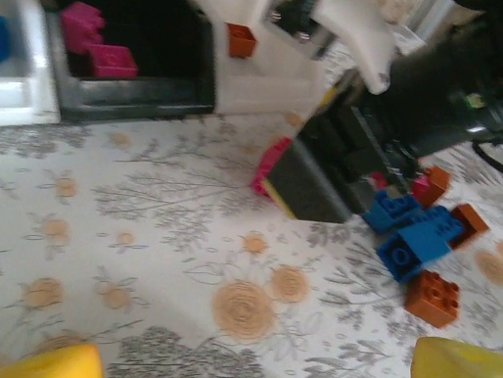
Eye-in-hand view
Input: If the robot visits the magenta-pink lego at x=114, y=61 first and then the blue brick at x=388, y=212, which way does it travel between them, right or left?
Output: right
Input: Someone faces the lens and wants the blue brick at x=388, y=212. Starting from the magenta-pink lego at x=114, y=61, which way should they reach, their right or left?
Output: left
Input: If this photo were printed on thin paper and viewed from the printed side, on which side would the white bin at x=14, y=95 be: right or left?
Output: left
